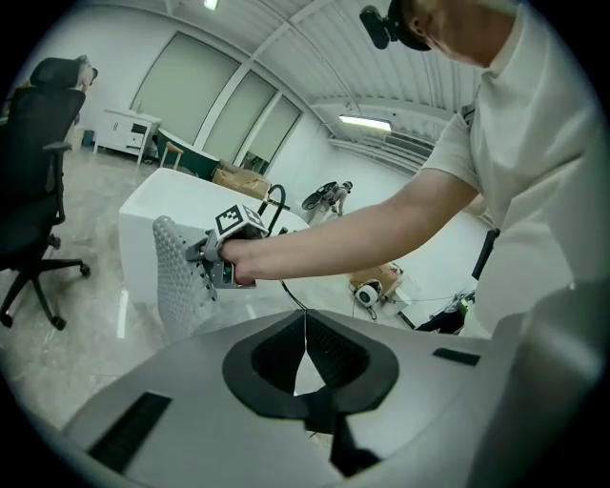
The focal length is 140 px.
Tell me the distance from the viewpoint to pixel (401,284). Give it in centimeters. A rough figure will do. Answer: 232 centimeters
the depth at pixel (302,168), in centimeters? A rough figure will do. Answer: 377 centimeters
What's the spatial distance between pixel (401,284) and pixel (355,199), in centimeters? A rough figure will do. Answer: 216 centimeters
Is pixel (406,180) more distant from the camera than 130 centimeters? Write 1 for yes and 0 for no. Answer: 1
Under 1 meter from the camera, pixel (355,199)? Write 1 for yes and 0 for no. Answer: 0
